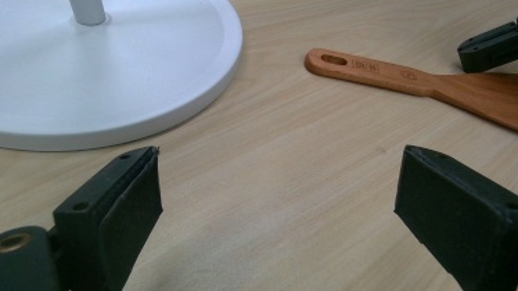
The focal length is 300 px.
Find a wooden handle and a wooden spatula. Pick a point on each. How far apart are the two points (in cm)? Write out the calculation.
Wooden handle: at (334, 64), depth ≈ 22.1 cm
Wooden spatula: at (500, 97), depth ≈ 23.3 cm
Offset in the image plane ≈ 13.6 cm
Depth offset = 23.3 - 22.1 = 1.2 cm
Total distance = sqrt(offset in the image plane^2 + depth offset^2) = sqrt(13.6^2 + 1.2^2) = 13.7 cm
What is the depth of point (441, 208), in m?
0.076
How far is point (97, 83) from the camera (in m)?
0.169
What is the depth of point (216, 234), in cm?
13.7
